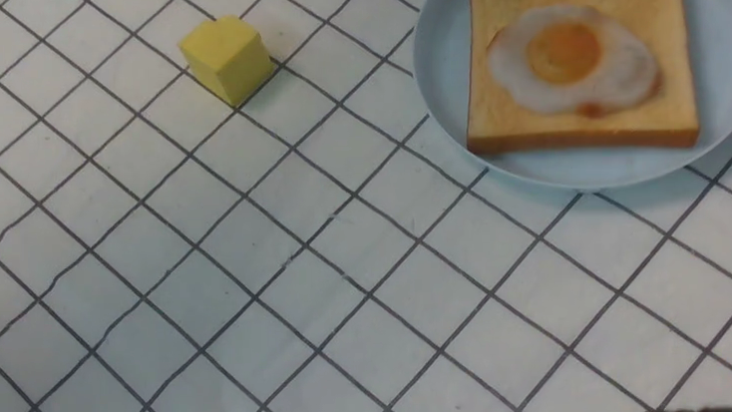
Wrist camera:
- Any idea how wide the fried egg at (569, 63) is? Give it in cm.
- 8.8 centimeters
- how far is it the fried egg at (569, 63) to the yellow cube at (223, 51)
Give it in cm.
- 19.7 centimeters
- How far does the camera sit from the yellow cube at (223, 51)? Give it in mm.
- 532 millimeters
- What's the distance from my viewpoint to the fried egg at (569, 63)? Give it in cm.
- 49.1 centimeters
